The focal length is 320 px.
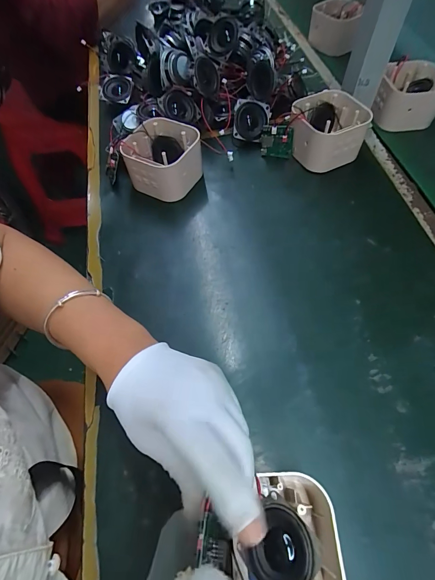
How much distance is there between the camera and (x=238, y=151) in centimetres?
48.5

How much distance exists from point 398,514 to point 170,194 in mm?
408

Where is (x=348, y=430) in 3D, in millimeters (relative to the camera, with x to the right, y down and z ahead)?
(117, 126, 288)

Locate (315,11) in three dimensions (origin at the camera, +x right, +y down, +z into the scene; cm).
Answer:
(19.5, -55.3, 64.1)

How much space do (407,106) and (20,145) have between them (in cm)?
110.5

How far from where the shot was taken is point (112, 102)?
0.55 metres

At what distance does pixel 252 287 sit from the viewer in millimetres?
369

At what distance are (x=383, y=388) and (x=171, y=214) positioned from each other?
323 mm

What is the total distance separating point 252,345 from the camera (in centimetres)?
33.6

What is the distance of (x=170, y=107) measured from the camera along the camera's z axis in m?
0.46

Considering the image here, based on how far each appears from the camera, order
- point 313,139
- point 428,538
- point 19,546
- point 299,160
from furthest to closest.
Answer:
point 299,160 > point 313,139 > point 428,538 > point 19,546

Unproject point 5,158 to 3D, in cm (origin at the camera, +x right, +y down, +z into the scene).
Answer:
(-91.9, -57.0, 140.0)

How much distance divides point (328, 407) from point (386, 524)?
0.09 meters

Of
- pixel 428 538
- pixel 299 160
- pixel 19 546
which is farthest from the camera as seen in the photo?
pixel 299 160

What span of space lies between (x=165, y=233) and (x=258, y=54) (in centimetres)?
30.7

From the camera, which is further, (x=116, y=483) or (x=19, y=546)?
(x=116, y=483)

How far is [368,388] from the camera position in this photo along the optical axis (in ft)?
1.00

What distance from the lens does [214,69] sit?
49.0 cm

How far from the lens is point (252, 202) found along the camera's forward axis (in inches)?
17.11

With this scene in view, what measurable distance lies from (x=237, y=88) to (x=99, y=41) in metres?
0.31

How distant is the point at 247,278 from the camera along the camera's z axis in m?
0.38

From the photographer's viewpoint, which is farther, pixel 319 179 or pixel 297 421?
pixel 319 179

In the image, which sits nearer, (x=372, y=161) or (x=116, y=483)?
(x=116, y=483)
